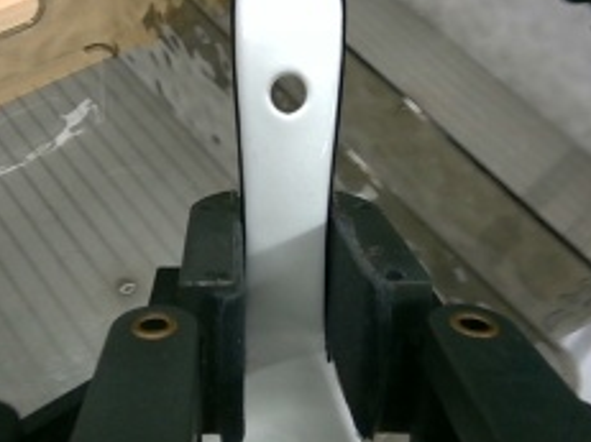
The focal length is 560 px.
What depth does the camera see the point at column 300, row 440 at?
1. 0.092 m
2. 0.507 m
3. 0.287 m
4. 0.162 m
1. 0.092 m
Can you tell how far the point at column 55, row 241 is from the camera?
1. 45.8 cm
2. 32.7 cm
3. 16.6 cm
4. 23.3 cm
4. 23.3 cm
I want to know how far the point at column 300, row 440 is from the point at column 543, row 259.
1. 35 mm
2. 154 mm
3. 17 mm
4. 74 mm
2. 154 mm
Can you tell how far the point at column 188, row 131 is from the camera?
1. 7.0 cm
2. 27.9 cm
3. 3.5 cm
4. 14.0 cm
2. 27.9 cm
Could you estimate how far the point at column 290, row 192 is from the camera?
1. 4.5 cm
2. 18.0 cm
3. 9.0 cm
3. 9.0 cm
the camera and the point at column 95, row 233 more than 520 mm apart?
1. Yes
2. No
2. No
